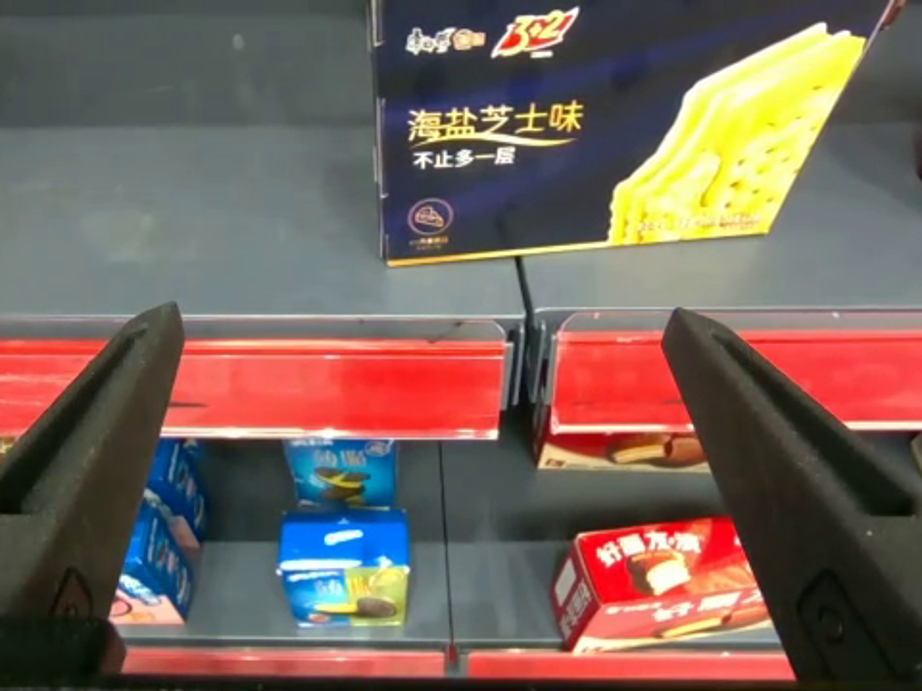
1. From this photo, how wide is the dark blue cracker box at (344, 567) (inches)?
3.7
